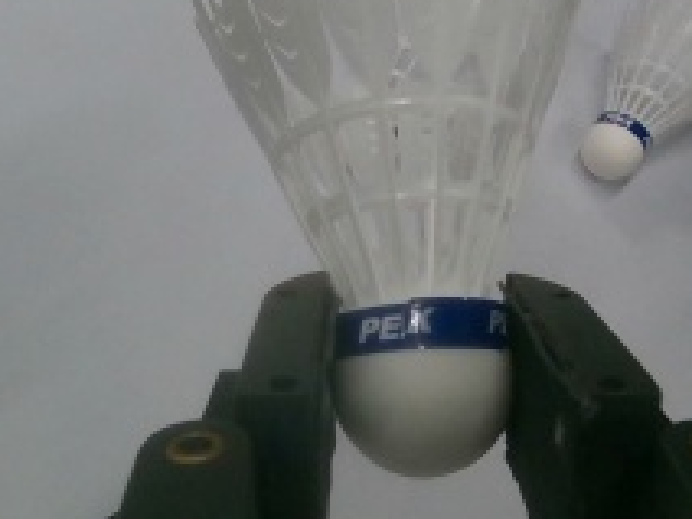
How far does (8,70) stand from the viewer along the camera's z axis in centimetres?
26.6

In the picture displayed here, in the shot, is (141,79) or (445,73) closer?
(445,73)

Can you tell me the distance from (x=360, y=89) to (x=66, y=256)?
0.621ft

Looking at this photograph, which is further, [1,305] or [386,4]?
[1,305]

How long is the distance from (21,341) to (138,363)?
0.123 ft

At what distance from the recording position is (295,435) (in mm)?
74

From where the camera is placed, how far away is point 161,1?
29.8 centimetres

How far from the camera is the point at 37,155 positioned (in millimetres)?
254

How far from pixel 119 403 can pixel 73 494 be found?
0.100 ft

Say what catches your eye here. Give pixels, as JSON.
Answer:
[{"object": "blue band", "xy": [422, 324]}]

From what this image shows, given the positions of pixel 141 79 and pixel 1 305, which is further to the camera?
pixel 141 79

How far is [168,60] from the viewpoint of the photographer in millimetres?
286

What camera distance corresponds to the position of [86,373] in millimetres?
225

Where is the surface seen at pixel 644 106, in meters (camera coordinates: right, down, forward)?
(0.128, -0.065, 0.304)

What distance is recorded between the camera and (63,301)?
23.4 cm

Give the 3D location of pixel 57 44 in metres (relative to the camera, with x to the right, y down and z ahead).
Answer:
(-0.112, -0.083, 0.276)

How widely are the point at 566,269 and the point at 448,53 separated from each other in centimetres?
22.7

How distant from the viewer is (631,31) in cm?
31.9
